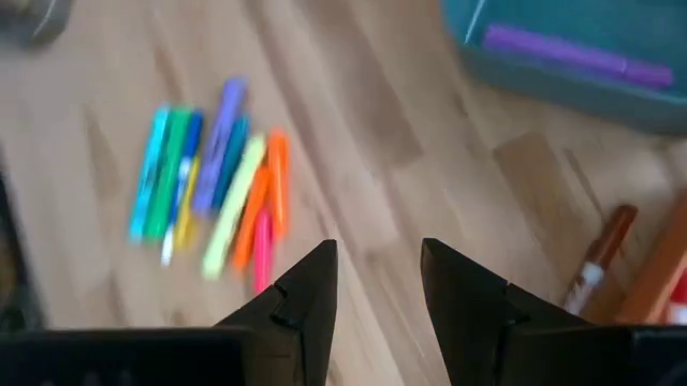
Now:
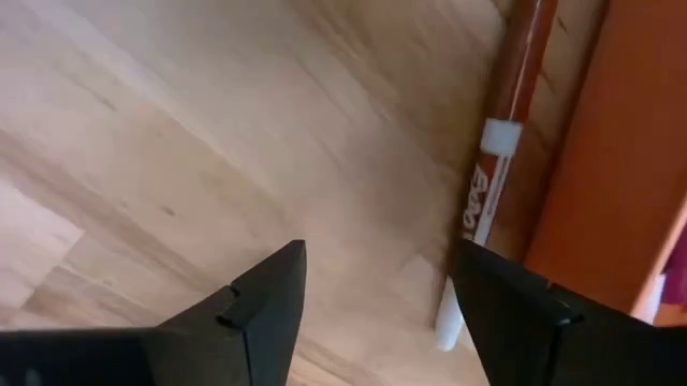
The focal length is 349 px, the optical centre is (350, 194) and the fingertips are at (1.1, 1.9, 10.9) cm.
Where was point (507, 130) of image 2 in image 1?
[594, 270]
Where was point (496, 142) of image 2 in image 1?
[588, 274]
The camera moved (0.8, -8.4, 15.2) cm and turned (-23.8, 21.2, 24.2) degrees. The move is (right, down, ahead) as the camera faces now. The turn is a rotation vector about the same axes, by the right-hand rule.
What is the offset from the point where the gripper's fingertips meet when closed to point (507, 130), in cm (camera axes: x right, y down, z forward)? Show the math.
Same point in image 1: (594, 270)
Lens distortion: small
Corrected for the turn = (594, 270) rotated by (23.8, -21.2, -24.2) degrees = (423, 55)
Shift in x = 423 - 507 = -84 px
Pixels from centre = 423 - 350 = 73 px
Depth = (focal length · move right - pixels from centre · move ahead) / shift = (349 · 0.8 - 73 · 15.2) / (-84) = (279.2 - 1109.6) / (-84) = -830.4 / (-84) = 9.9 cm
Right of the camera = (x - centre x) · depth / focal length = (507 - 350) · 9.9 / 349 = 4.5 cm
Down from the camera = (y - centre y) · depth / focal length = (130 - 194) · 9.9 / 349 = -1.8 cm
From the fingertips = (right, down, depth) - fingertips = (4.5, -1.8, 9.9) - (1.1, 1.9, 10.9) = (3.4, -3.7, -1.0) cm
Between the fingers? no
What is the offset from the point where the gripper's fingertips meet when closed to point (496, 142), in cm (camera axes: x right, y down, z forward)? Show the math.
Same point in image 1: (588, 274)
Lens distortion: small
Corrected for the turn = (588, 274) rotated by (23.8, -21.2, -24.2) degrees = (420, 61)
Shift in y = 61 - 142 = -81 px
Pixels from centre = 61 - 194 = -133 px
Depth = (focal length · move down - pixels from centre · move ahead) / shift = (349 · (-8.4) - (-133) · 15.2) / (-81) = (-2931.6 - (-2021.6)) / (-81) = -910 / (-81) = 11.2 cm
Right of the camera = (x - centre x) · depth / focal length = (496 - 350) · 11.2 / 349 = 4.7 cm
Down from the camera = (y - centre y) · depth / focal length = (142 - 194) · 11.2 / 349 = -1.7 cm
From the fingertips = (right, down, depth) - fingertips = (4.7, -1.7, 11.2) - (1.1, 1.9, 10.9) = (3.6, -3.6, 0.3) cm
Between the fingers? no
